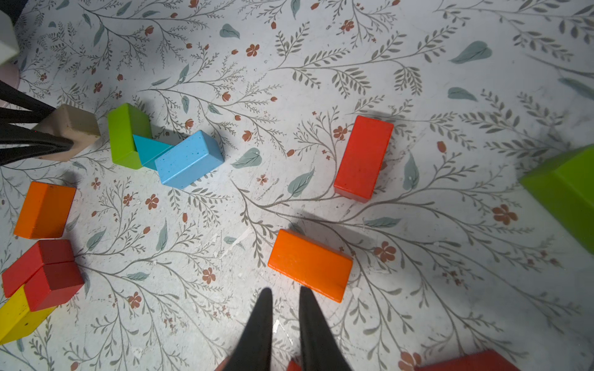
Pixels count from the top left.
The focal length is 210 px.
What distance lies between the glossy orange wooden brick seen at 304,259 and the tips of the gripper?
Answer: About 6 cm.
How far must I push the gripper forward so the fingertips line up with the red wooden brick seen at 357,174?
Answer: About 9 cm.
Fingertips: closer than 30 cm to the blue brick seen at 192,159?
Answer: Yes.
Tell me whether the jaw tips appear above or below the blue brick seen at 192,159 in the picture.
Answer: Below.
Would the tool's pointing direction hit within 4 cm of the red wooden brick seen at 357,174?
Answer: No.
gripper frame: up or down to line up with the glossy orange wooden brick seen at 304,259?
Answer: Down.
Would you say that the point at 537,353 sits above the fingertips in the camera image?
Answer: No.
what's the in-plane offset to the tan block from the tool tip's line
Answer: Left: 23 cm and up: 4 cm.
